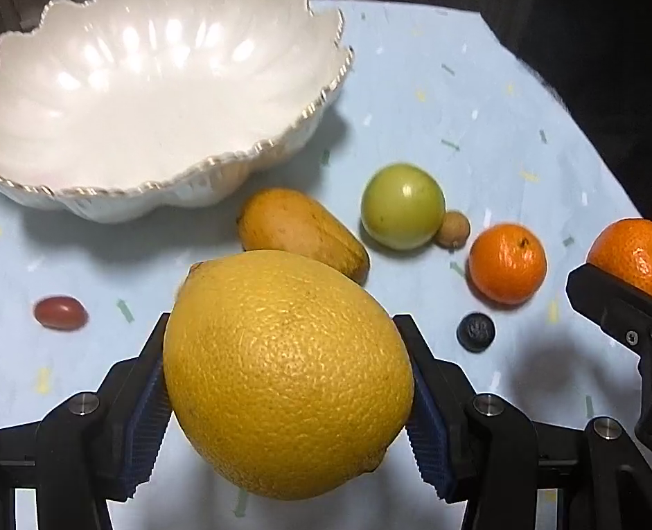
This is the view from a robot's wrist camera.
The segment joining the red cherry tomato at (60, 313) and the white scalloped bowl at (152, 90) has a length of 20.6 cm.
The distance between the lens and the blue cloth at (429, 104) is 33.1 cm.
The camera is separated from the big yellow lemon at (287, 374) by 7.4 cm.
From the camera's viewpoint, the farther of the mango at (301, 232) and the white scalloped bowl at (152, 90) is the white scalloped bowl.
From the lens, the blueberry at (476, 332) is about 21.5 cm away.
